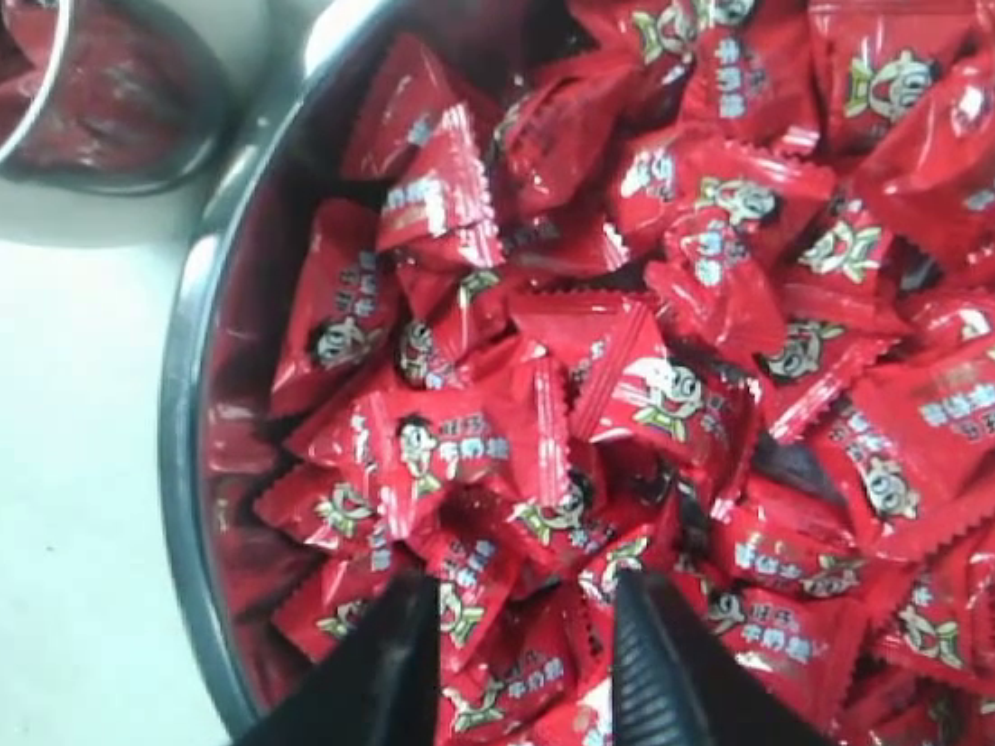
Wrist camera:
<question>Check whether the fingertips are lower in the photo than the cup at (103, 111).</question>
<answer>Yes.</answer>
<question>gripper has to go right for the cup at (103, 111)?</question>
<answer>No.</answer>
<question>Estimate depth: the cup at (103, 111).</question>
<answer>Close to 137 mm.</answer>
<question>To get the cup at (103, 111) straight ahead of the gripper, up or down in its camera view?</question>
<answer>It has to go up to point at the cup at (103, 111).</answer>
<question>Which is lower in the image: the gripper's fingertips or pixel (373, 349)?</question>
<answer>The gripper's fingertips are lower in the image.</answer>
